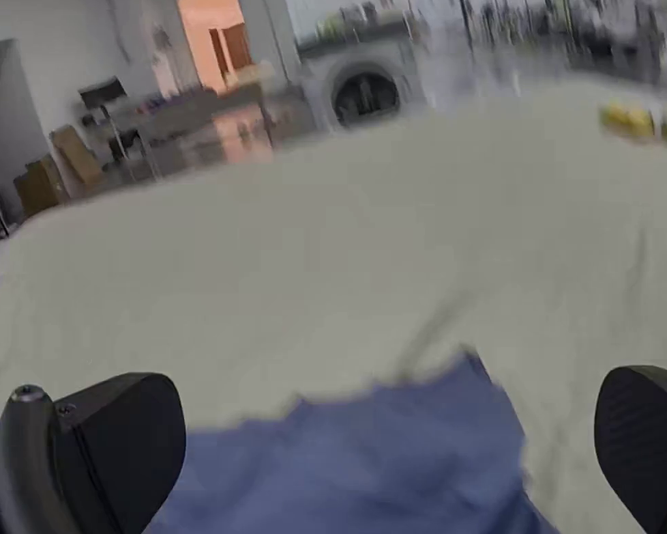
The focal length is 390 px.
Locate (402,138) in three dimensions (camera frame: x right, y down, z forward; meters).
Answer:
(0.149, -0.282, 0.811)

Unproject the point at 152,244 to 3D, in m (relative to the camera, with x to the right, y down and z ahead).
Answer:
(-0.348, -0.031, 0.701)

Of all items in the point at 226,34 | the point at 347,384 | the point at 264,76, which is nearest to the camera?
the point at 347,384

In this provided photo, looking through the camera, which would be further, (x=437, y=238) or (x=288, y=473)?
(x=437, y=238)

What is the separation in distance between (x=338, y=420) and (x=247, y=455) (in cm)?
8.1

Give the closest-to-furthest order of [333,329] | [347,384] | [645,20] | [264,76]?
[347,384]
[333,329]
[264,76]
[645,20]

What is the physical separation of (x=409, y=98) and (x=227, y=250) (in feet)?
5.20

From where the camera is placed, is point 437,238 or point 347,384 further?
point 437,238

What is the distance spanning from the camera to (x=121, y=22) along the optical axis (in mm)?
5128

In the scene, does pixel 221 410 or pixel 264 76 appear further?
pixel 264 76

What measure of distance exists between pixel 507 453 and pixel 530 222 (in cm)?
29.2

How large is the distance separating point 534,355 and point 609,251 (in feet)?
0.53

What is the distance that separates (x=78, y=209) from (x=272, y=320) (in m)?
1.08

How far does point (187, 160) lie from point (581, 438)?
511.4cm

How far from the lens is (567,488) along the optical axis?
0.20 m

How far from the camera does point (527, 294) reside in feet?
1.12

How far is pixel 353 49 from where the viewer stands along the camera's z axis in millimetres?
1695

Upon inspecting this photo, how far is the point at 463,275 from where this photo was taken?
39.3 cm

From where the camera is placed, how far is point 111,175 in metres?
5.02

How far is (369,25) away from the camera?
163.2cm

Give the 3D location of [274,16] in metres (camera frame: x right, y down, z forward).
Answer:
(-1.156, -4.194, 5.654)

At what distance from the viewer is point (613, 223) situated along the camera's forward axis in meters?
0.37

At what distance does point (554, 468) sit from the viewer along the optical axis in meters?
0.21
